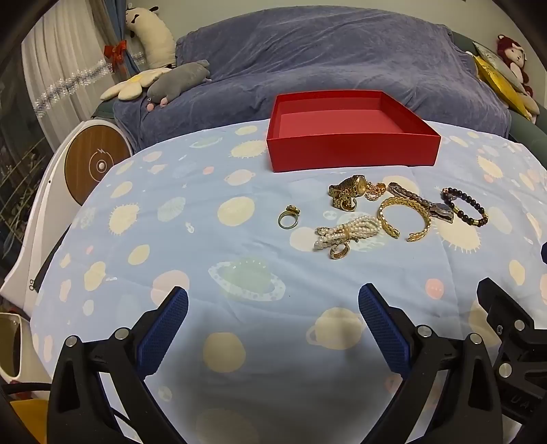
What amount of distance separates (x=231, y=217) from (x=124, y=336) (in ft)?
0.597

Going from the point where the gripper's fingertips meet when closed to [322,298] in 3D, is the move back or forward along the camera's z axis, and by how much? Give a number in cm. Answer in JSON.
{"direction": "forward", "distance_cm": 2.5}

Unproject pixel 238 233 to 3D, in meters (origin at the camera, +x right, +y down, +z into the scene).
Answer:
(-0.037, 0.004, 0.215)

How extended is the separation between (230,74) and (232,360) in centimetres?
139.4

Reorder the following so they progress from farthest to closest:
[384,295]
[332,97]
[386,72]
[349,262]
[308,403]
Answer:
[386,72] → [332,97] → [349,262] → [384,295] → [308,403]

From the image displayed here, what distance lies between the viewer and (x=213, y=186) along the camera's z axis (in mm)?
281

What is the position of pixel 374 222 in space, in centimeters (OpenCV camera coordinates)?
(9.6, -0.7, 19.0)

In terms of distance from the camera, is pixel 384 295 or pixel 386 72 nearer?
pixel 384 295

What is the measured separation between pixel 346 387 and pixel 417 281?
10.2 cm

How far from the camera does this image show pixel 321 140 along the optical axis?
9.18 inches

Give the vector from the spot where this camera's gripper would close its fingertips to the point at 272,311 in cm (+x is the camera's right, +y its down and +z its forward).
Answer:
(-0.1, 2.9, 2.5)

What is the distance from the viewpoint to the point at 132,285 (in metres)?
0.192

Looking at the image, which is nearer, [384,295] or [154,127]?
[384,295]

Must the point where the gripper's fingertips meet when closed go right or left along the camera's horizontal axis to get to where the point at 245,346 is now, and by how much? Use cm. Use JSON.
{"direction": "left", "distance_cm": 2.1}

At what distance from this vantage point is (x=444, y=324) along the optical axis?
0.374ft

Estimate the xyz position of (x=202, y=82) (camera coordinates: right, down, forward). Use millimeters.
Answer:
(-444, -906, 1019)

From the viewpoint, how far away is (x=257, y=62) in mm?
966

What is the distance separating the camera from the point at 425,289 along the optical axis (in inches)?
5.46

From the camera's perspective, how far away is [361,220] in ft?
0.624

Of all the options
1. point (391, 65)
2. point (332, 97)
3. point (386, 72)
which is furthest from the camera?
point (391, 65)

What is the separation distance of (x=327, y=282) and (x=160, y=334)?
12.7 centimetres

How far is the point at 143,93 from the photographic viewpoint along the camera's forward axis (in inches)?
34.47

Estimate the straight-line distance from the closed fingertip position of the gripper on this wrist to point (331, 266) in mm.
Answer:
64

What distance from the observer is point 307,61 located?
34.65 inches

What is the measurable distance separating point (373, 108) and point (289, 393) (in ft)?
1.685

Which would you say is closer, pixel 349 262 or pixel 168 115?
pixel 349 262

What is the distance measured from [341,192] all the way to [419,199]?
0.310 ft
